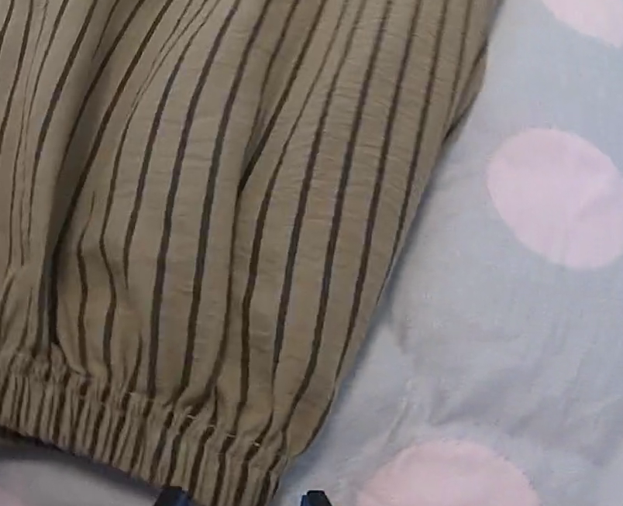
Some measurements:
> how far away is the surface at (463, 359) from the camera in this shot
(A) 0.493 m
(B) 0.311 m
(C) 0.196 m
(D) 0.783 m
(C) 0.196 m
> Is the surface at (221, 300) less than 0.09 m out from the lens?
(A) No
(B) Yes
(A) No
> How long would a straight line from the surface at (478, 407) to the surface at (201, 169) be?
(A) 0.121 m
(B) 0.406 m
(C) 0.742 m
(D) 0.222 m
(A) 0.121 m
